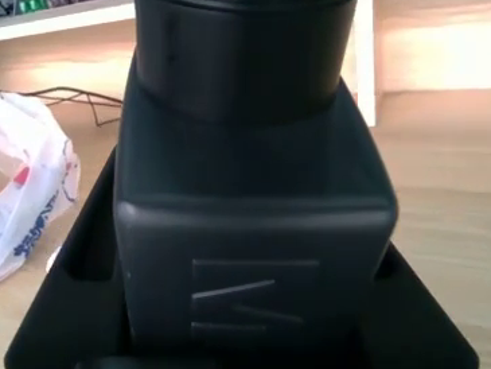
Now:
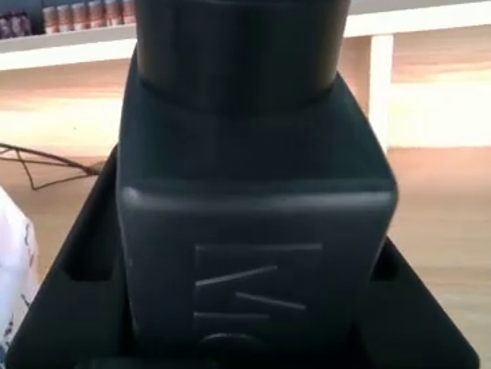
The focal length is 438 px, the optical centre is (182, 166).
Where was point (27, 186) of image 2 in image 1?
[92, 122]
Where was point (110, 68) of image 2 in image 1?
hidden
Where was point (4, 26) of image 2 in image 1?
out of view
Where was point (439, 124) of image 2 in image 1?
[447, 67]
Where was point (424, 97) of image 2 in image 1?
[430, 41]
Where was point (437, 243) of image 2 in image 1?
[396, 170]
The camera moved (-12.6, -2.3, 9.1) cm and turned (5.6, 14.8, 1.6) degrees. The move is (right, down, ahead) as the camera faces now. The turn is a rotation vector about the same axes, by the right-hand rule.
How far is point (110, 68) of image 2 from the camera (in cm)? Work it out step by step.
In image 1: hidden, so can't triangulate
Depth: about 58.1 cm
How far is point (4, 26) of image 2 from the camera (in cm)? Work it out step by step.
In image 1: out of view, so can't triangulate
Depth: about 199.8 cm
